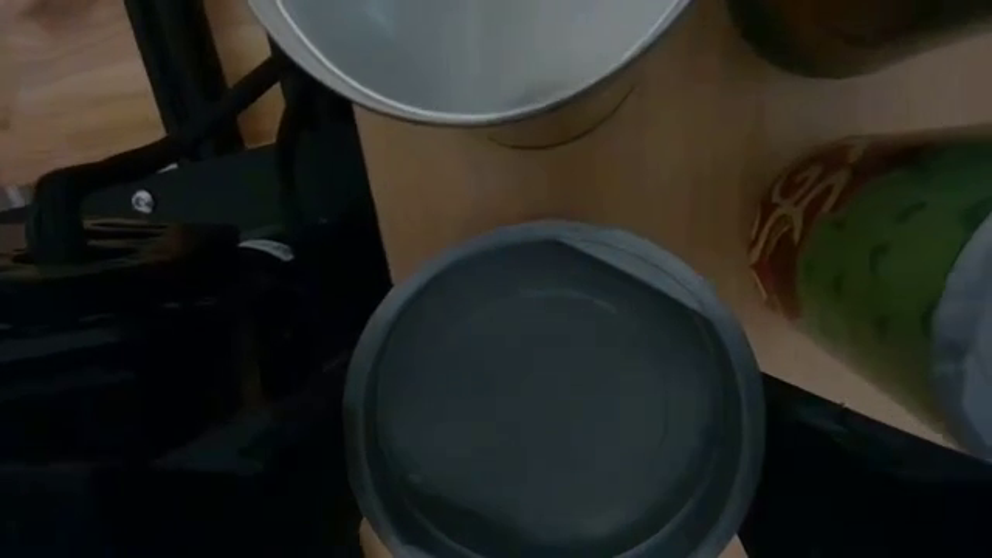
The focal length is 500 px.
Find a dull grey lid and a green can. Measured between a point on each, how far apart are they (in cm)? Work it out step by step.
Dull grey lid: at (555, 408), depth ≈ 8.6 cm
Green can: at (873, 233), depth ≈ 9.5 cm
Offset across the image ≈ 7.0 cm
Depth offset = 9.5 - 8.6 = 0.9 cm
Distance = sqrt(offset across the image^2 + depth offset^2) = sqrt(7.0^2 + 0.9^2) = 7.1 cm
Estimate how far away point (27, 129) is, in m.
0.243
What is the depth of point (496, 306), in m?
0.084
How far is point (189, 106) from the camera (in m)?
0.204
